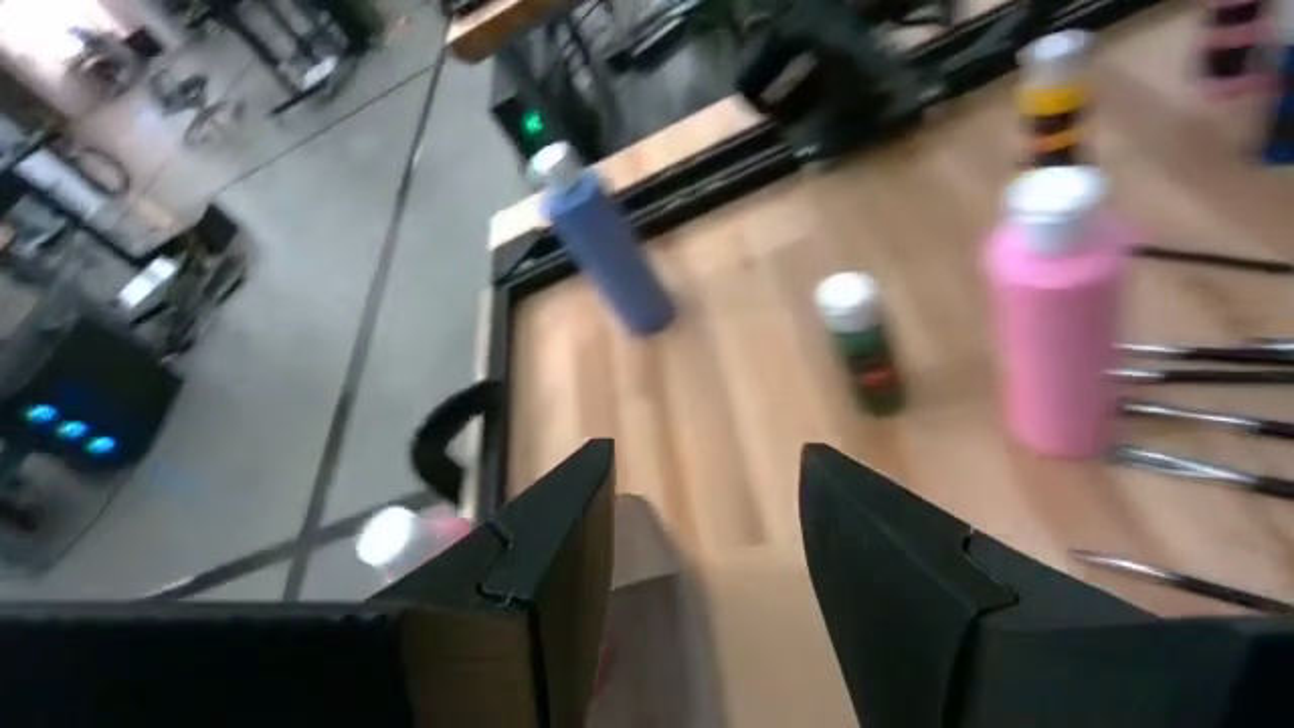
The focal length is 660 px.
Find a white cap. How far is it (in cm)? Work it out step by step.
Position in the image: (1054, 193)
Edge pixels: (1056, 166), (1056, 253)
Size in pixels = 253 − 166 = 87 px
Physical size ≈ 3.3 cm
Depth = focal length × physical size / size in pixels = 660 × 3.3 / 87 = 25.0 cm
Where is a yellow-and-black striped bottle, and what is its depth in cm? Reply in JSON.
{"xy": [1054, 57], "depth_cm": 38.9}
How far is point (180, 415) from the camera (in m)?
2.898
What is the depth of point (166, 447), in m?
2.760
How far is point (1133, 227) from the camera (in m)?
0.406
